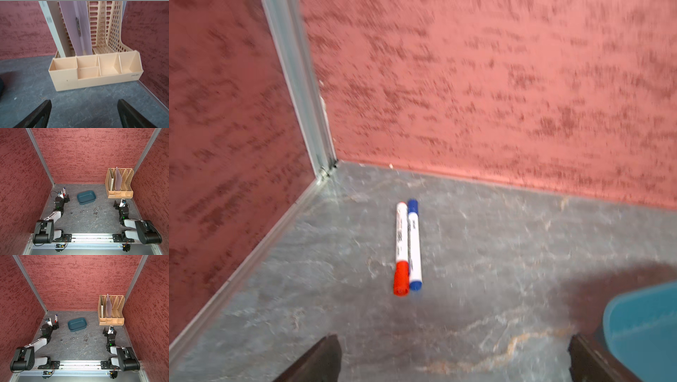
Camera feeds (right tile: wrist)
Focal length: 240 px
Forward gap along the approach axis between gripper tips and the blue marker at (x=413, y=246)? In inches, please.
7.8 inches in the pointing direction.
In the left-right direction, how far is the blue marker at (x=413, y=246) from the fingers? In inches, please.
From here, 2.1 inches left.
